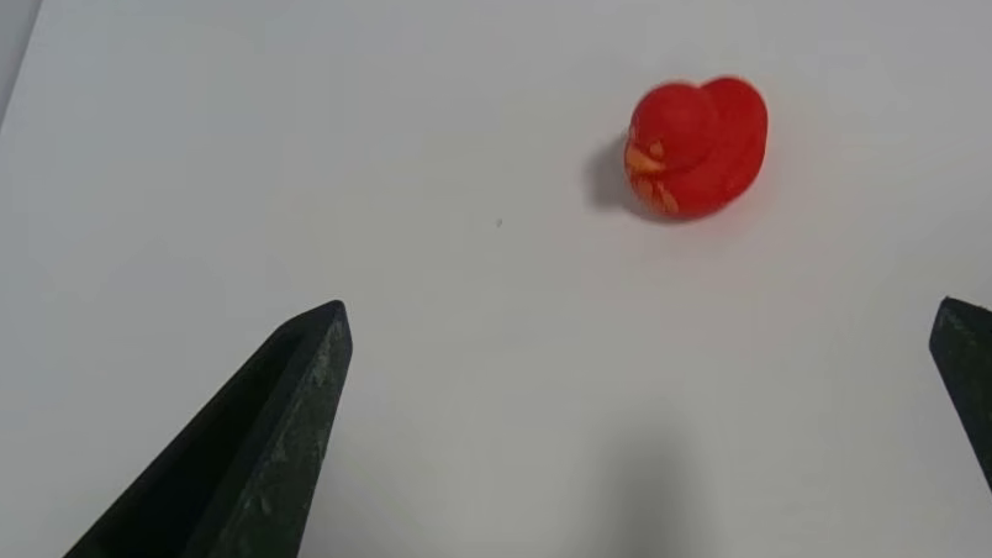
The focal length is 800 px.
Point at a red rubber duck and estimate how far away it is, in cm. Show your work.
Position in the image: (698, 146)
Endpoints: (623, 148), (765, 148)
Span in pixels = 765 - 623 = 142 px
Actual span ≈ 4.5 cm
Distance from the camera = focal length * actual span / span in pixels = 800 * 4.5 / 142 = 25.4 cm
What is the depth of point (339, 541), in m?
0.232
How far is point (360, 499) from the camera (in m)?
0.237
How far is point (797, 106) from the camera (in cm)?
27.5
